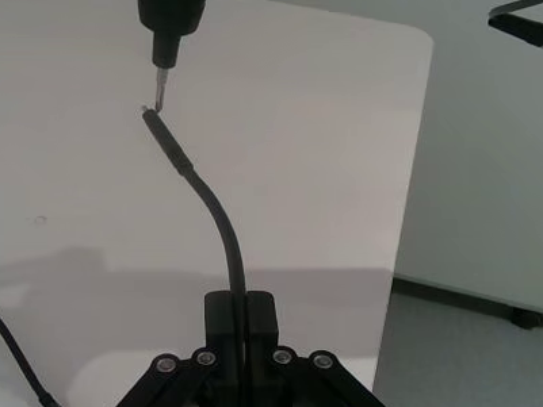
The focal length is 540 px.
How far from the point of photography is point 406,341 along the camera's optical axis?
3.840ft

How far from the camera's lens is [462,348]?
1.18 metres

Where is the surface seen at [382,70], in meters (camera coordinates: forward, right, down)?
(0.544, 0.107, -0.128)

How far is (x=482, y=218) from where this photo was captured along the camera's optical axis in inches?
41.45

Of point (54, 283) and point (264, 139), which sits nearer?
point (54, 283)

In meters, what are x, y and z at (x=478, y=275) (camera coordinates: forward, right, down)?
(1.137, 0.427, 0.151)

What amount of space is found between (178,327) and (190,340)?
11mm

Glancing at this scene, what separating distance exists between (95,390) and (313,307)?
0.444 ft

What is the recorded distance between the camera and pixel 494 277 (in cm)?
113.2

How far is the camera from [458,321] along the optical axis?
1.23 meters

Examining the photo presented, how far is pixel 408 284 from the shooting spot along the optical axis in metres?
1.29

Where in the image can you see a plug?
[164, 138]

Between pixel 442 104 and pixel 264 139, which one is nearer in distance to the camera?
pixel 264 139

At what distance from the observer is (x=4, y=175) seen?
385mm

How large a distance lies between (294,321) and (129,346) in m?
0.10

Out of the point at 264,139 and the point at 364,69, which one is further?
the point at 364,69

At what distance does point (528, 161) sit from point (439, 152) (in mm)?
145

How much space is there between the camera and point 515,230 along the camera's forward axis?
1.05m
